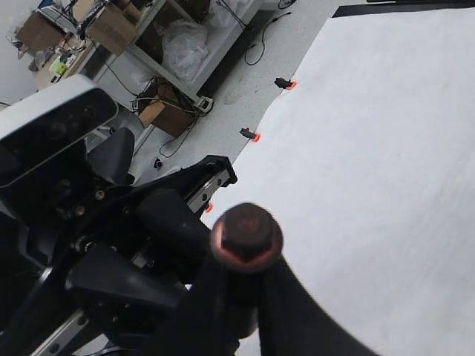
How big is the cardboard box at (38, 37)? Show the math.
Physical size ≈ 29.3 cm
Endpoints: (30, 48), (50, 22)
Size in the image = √((50 - 30)² + (48 - 22)²) = 33 px
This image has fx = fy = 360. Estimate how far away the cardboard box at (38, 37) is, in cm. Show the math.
Distance = focal length · physical size / size in the image = 360 · 29.3 / 33 = 319.6 cm
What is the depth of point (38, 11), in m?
3.214
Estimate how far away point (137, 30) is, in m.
2.232
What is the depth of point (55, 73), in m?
3.035
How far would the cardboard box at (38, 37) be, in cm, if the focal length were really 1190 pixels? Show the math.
Distance = focal length · physical size / size in the image = 1190 · 29.3 / 33 = 1056.6 cm
